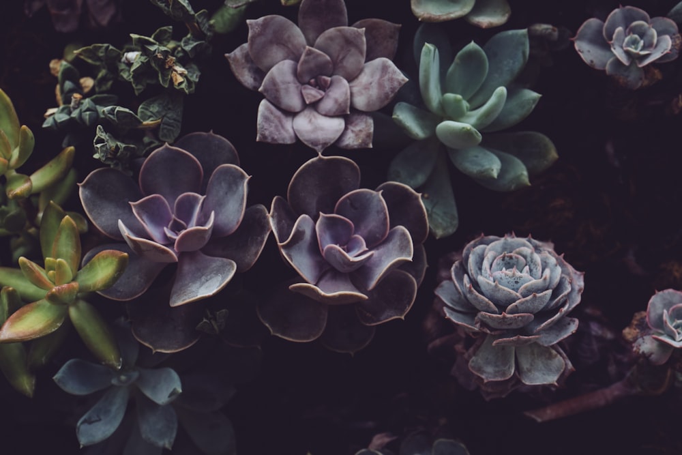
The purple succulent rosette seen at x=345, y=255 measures 4.1 inches across.
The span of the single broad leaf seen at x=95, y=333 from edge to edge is 0.6 inches.
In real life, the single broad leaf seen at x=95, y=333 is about 1.7 inches long.
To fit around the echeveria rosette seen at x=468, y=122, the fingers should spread 4.8 inches.
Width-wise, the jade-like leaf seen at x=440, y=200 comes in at 0.8 inches.
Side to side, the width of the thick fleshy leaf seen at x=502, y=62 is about 1.0 inches.
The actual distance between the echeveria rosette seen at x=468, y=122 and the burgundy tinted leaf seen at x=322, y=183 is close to 3.8 inches.
